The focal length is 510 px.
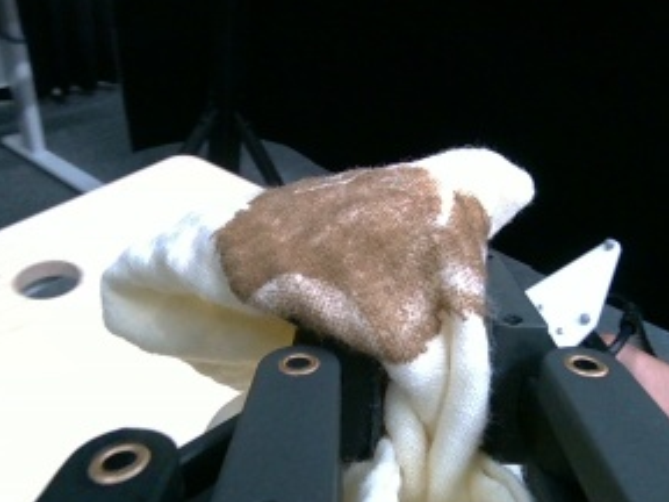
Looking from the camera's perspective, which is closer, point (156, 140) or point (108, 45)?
point (156, 140)

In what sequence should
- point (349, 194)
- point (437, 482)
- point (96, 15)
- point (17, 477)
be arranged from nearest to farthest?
point (437, 482) < point (349, 194) < point (17, 477) < point (96, 15)

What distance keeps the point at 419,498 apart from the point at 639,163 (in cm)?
105.3

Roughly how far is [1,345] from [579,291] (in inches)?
15.94

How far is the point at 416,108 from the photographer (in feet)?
3.947

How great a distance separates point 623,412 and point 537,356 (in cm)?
2.0

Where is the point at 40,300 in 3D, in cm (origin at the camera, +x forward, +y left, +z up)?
(42.2, 23.7, -4.0)

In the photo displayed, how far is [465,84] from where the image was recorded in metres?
1.103

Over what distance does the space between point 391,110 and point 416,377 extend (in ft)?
4.063

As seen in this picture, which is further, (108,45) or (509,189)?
(108,45)

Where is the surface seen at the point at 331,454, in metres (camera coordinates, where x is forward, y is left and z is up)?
(0.057, 0.000, -0.023)

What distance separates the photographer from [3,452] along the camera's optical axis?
0.322 m

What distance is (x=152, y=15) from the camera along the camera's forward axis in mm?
1457

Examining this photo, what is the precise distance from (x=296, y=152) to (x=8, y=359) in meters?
1.287

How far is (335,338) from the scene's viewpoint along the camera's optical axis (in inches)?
3.27

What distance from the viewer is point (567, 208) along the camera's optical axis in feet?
3.461

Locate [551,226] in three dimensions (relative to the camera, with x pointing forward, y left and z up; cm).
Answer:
(109.2, -48.4, 5.4)

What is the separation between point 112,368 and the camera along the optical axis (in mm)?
381

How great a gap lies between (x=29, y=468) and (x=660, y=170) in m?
1.046

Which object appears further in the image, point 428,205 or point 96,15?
point 96,15

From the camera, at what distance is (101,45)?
216.8 centimetres

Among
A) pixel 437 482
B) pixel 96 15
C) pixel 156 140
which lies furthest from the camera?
pixel 96 15

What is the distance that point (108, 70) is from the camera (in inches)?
88.36
